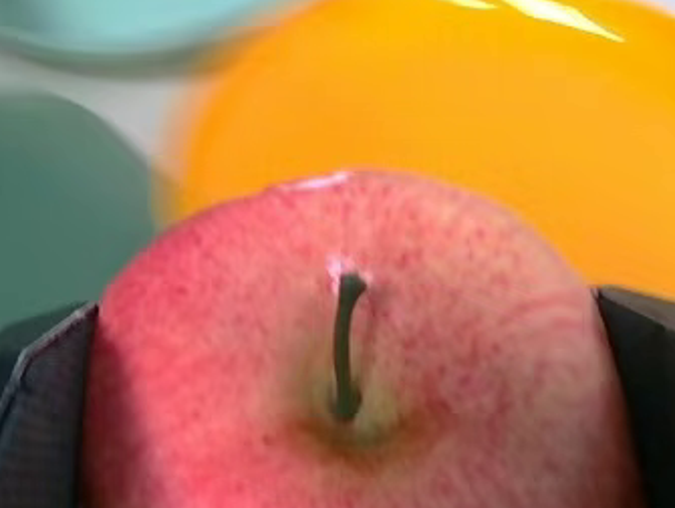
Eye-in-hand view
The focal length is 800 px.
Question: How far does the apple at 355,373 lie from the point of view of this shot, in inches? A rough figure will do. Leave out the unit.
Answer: 4

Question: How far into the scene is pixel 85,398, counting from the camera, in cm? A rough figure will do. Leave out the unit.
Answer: 9

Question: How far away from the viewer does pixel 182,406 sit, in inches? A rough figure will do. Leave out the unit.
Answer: 3

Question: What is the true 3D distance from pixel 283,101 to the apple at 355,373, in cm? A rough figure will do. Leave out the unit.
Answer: 21

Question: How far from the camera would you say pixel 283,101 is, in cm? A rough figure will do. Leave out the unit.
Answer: 29

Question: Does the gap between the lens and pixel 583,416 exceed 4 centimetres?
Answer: Yep

